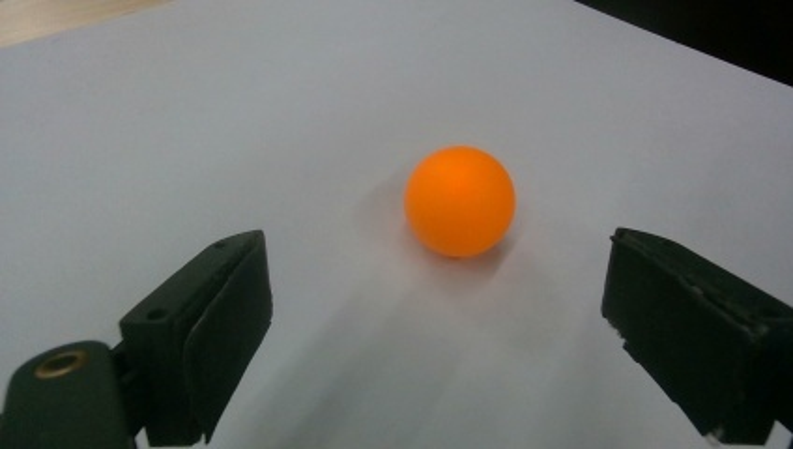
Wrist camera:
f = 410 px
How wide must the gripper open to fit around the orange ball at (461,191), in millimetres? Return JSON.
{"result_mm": 37}

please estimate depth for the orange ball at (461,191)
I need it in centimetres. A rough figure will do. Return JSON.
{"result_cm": 13}

